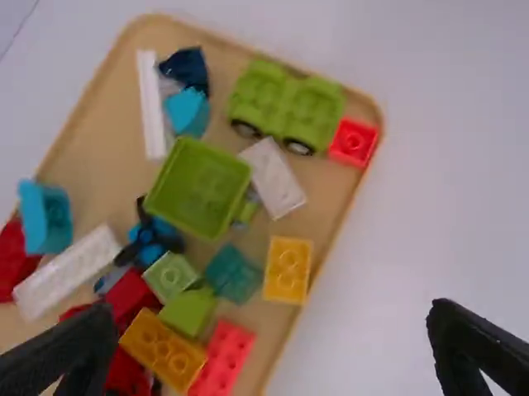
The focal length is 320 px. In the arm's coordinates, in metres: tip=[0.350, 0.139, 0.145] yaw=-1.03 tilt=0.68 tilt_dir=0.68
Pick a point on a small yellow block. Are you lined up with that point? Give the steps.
Small yellow block: at (288, 269)
Spot straight below the gripper: (295, 289)
Gap right in the picture ≈ -0.005 m
Gap up in the picture ≈ 0.016 m
Picture right, in the arm's axes = (cos(yaw), sin(yaw)) = (cos(-1.03), sin(-1.03)) = (0.515, -0.857)
Picture up, in the arm's axes = (-sin(yaw), cos(yaw)) = (0.857, 0.515)
Move = gap right × picture right + gap up × picture up = -0.005 × (0.515, -0.857) + 0.016 × (0.857, 0.515) = (0.011, 0.013) m
New position = tip + move = (0.350, 0.139) + (0.011, 0.013) = (0.361, 0.152) m
Distance to move = √(0.011² + 0.013²) = 0.017 m
Lined up (within 0.02 m)? 0.017 < 0.02, so yes
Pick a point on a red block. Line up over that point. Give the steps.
Red block: at (355, 143)
Spot straight below the gripper: (295, 289)
Gap right in the picture ≈ 0.051 m
Gap up in the picture ≈ 0.115 m
Picture right, in the arm's axes = (cos(yaw), sin(yaw)) = (cos(-1.03), sin(-1.03)) = (0.515, -0.857)
Picture up, in the arm's axes = (-sin(yaw), cos(yaw)) = (0.857, 0.515)
Move = gap right × picture right + gap up × picture up = 0.051 × (0.515, -0.857) + 0.115 × (0.857, 0.515) = (0.125, 0.016) m
New position = tip + move = (0.350, 0.139) + (0.125, 0.016) = (0.475, 0.155) m
Distance to move = √(0.125² + 0.016²) = 0.126 m
Lined up to begin with (within 0.02 m)? 0.126 ≥ 0.02, so no
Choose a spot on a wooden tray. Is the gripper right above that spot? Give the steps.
Wooden tray: at (100, 161)
Spot straight below the gripper: (295, 289)
Gap right in the picture ≈ -0.180 m
Gap up in the picture ≈ 0.115 m
Picture right, in the arm's axes = (cos(yaw), sin(yaw)) = (cos(-1.03), sin(-1.03)) = (0.515, -0.857)
Picture up, in the arm's axes = (-sin(yaw), cos(yaw)) = (0.857, 0.515)
Move = gap right × picture right + gap up × picture up = -0.180 × (0.515, -0.857) + 0.115 × (0.857, 0.515) = (0.006, 0.213) m
New position = tip + move = (0.350, 0.139) + (0.006, 0.213) = (0.356, 0.352) m
Distance to move = √(0.006² + 0.213²) = 0.213 m
Lined up (within 0.02 m)? 0.213 ≥ 0.02, so no
